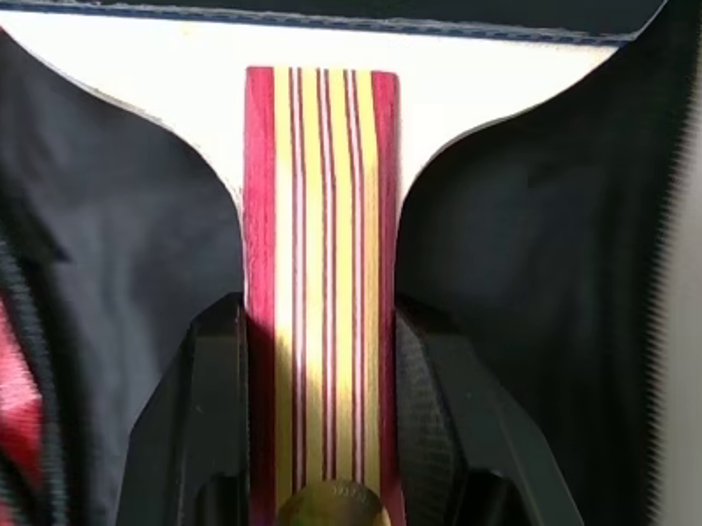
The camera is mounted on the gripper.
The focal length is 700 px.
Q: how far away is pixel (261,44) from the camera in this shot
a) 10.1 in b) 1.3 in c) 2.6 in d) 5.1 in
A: d)
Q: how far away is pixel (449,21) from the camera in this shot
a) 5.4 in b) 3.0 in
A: a)
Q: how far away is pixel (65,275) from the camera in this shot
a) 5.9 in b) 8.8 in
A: a)
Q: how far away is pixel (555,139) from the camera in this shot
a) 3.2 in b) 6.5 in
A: b)
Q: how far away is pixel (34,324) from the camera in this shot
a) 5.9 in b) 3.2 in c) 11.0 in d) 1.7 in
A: a)
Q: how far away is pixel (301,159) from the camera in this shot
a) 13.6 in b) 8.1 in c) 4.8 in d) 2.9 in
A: c)
